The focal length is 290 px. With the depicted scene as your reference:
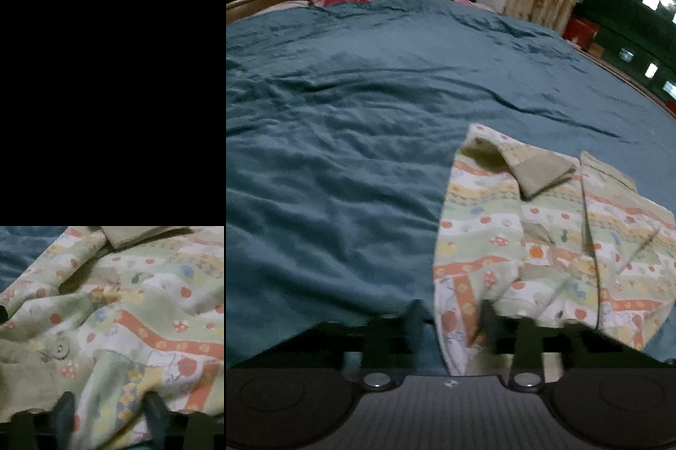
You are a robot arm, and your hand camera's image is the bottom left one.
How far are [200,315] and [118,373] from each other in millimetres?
83

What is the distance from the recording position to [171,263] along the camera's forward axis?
0.737ft

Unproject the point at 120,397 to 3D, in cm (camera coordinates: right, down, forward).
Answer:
(0.5, 3.3, 15.9)

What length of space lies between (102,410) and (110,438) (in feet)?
0.052

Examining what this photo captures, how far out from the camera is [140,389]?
162mm

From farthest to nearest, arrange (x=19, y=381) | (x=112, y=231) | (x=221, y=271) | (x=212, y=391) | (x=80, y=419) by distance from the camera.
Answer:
(x=112, y=231)
(x=221, y=271)
(x=19, y=381)
(x=212, y=391)
(x=80, y=419)

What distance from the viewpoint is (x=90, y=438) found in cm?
14.8

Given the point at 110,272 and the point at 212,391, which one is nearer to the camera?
the point at 212,391

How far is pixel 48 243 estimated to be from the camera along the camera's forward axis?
1.113 ft

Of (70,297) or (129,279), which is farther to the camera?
(129,279)

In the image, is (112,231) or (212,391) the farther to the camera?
(112,231)

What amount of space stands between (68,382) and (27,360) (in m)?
0.038

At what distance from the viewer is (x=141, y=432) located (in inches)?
6.24

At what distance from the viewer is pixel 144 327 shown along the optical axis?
19.0cm

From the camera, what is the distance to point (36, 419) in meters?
0.094

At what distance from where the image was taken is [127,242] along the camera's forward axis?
0.286 meters

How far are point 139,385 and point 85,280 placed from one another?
0.447 ft

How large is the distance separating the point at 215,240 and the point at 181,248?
41 millimetres

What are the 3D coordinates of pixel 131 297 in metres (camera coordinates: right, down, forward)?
(0.014, -0.028, 0.202)

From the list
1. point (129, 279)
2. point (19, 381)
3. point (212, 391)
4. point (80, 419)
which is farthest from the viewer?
point (129, 279)

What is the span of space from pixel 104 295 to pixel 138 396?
88 millimetres

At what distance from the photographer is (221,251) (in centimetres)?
23.5

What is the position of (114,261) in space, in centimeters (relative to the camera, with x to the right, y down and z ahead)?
(0.3, -7.4, 27.5)
